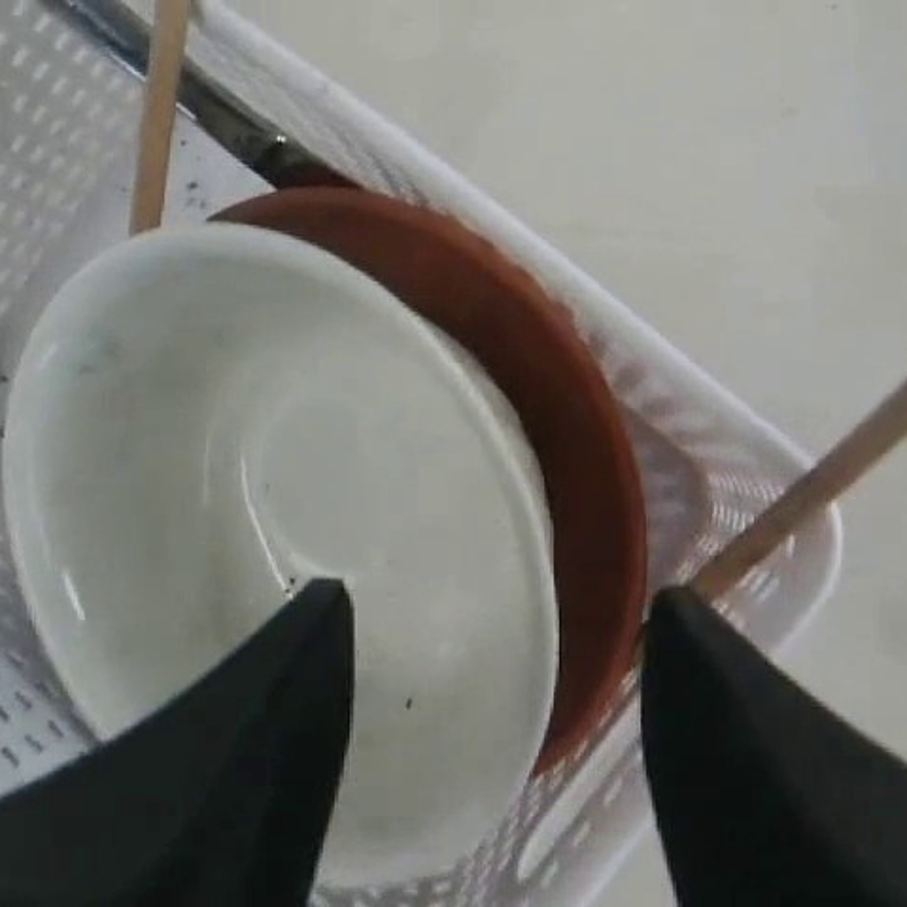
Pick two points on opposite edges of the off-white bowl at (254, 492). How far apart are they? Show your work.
Actual span ≈ 12.3 cm
Edge pixels: (22, 359), (545, 725)
Span in pixels = sqrt((545 - 22)^2 + (725 - 359)^2) = 638 px
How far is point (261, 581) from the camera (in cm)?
22.7
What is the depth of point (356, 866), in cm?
18.0
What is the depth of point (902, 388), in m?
0.232
